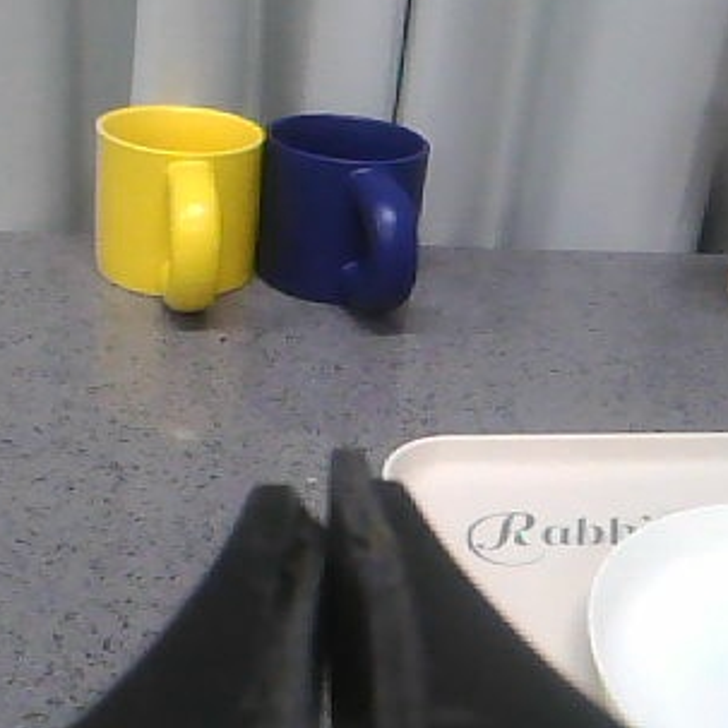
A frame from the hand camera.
If a plate must go to the left of both the yellow mug at [178, 166] and the blue mug at [344, 178] in the image, which one must it go beside, the yellow mug at [178, 166] or the blue mug at [344, 178]? the yellow mug
With the gripper at the image centre, which of its sides is less likely to bump the tray at [524, 508], left or right? left
If the image were flipped left-to-right, on which side of the yellow mug at [178, 166] would the blue mug at [344, 178] be, right or left? left
